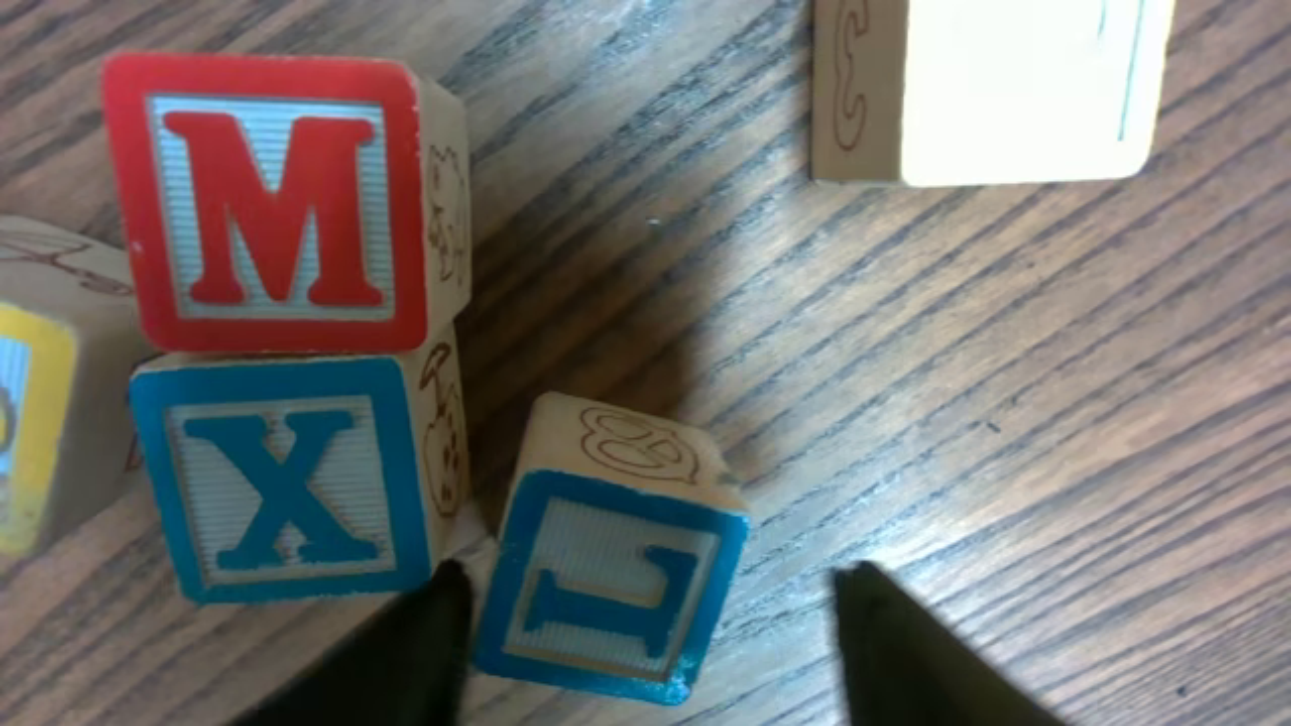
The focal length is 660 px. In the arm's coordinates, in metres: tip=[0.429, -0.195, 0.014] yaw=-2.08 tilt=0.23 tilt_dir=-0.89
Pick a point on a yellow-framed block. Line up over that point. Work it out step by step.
Yellow-framed block: at (33, 432)
Going straight down, the gripper lands at: (641, 596)
Gap right in the image ≈ -0.065 m
Gap up in the image ≈ 0.031 m
Image right, in the arm's axes = (cos(yaw), sin(yaw)) = (cos(-2.08), sin(-2.08)) = (-0.487, -0.873)
Image up, in the arm's axes = (-sin(yaw), cos(yaw)) = (0.873, -0.487)
Move = gap right · image right + gap up · image up = -0.065 · (-0.487, -0.873) + 0.031 · (0.873, -0.487) = (0.059, 0.042) m
New position = tip + move = (0.429, -0.195) + (0.059, 0.042) = (0.488, -0.153) m
Length of the move = √(0.059² + 0.042²) = 0.072 m
Lined up before the move (within 0.02 m)? 0.072 ≥ 0.02, so no
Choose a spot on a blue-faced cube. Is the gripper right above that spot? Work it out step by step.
Blue-faced cube: at (626, 527)
Going straight down, the gripper lands at: (641, 596)
Gap right in the image ≈ -0.003 m
Gap up in the image ≈ 0.018 m
Image right, in the arm's axes = (cos(yaw), sin(yaw)) = (cos(-2.08), sin(-2.08)) = (-0.487, -0.873)
Image up, in the arm's axes = (-sin(yaw), cos(yaw)) = (0.873, -0.487)
Move = gap right · image right + gap up · image up = -0.003 · (-0.487, -0.873) + 0.018 · (0.873, -0.487) = (0.017, -0.006) m
New position = tip + move = (0.429, -0.195) + (0.017, -0.006) = (0.446, -0.201) m
Length of the move = √(0.017² + (-0.006)²) = 0.018 m
Lined up (within 0.02 m)? 0.018 < 0.02, so yes
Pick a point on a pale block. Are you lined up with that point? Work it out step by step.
Pale block: at (993, 91)
Going straight down, the gripper lands at: (641, 596)
Gap right in the image ≈ 0.037 m
Gap up in the image ≈ 0.067 m
Image right, in the arm's axes = (cos(yaw), sin(yaw)) = (cos(-2.08), sin(-2.08)) = (-0.487, -0.873)
Image up, in the arm's axes = (-sin(yaw), cos(yaw)) = (0.873, -0.487)
Move = gap right · image right + gap up · image up = 0.037 · (-0.487, -0.873) + 0.067 · (0.873, -0.487) = (0.040, -0.065) m
New position = tip + move = (0.429, -0.195) + (0.040, -0.065) = (0.469, -0.260) m
Length of the move = √(0.040² + (-0.065)²) = 0.076 m
Lined up (within 0.02 m)? 0.076 ≥ 0.02, so no
